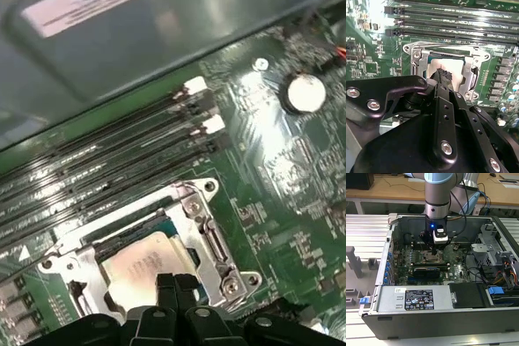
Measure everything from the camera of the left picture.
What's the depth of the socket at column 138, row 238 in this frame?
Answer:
17.8 cm
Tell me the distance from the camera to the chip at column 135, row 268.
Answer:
17.6 cm
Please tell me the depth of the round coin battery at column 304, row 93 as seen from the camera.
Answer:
18.0 cm
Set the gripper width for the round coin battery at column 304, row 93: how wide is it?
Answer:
2.4 cm
